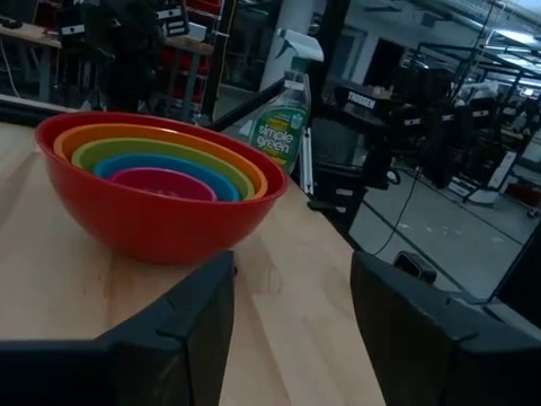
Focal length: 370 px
[request] What's the distance from my viewpoint to the red bowl at x=157, y=214?
[reply] 30 cm.
[request] How far away from the viewer does the spot at pixel x=135, y=213 sit?
[reply] 30 cm.
[request] What's the depth of the spot at pixel x=272, y=318 in this frame?
[reply] 36 cm.
[request] Straight-line distance, the spot at pixel x=272, y=318 to the spot at pixel x=51, y=122?
[reply] 30 cm.
[request] distance from camera to the spot at pixel x=325, y=141?
[reply] 81 cm.
[request] Compare the depth of the spot at pixel x=316, y=113 and the spot at pixel x=321, y=271. Which is farther?
[reply] The spot at pixel x=316, y=113.
[request] Quick one: the spot at pixel x=51, y=122 or the spot at pixel x=260, y=238, which is farther out from the camera?
[reply] The spot at pixel x=260, y=238.
[request] Please compute the straight-line distance between the red bowl at x=157, y=214 and the spot at pixel x=260, y=238.
[reply] 22 cm.
